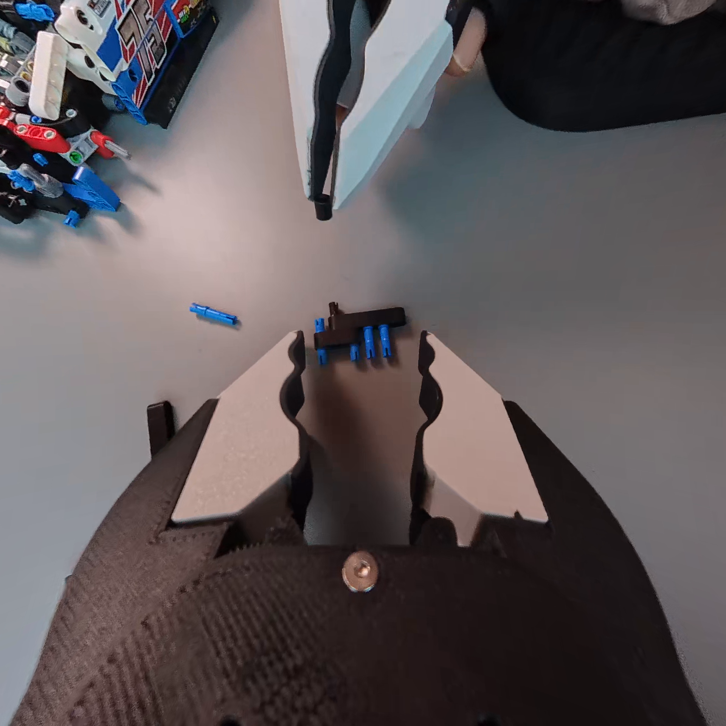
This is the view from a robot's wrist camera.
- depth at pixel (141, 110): 7.2 in
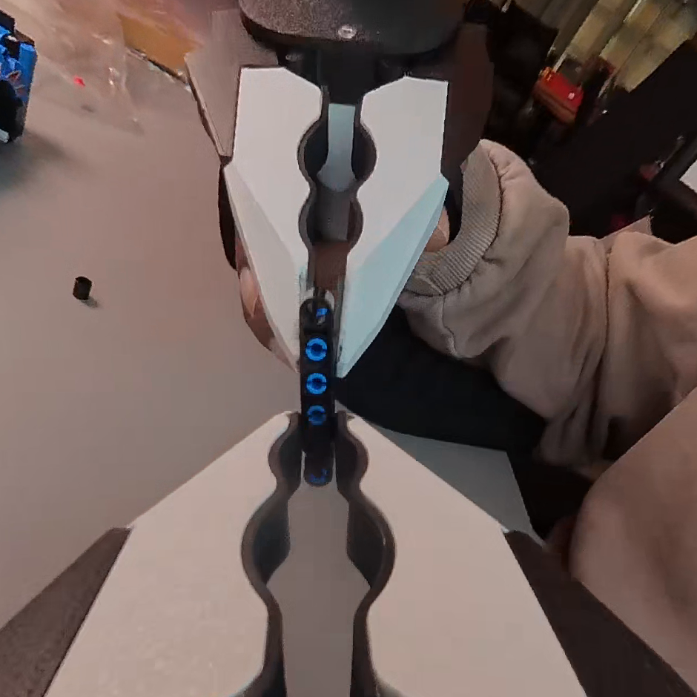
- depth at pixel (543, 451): 16.8 in
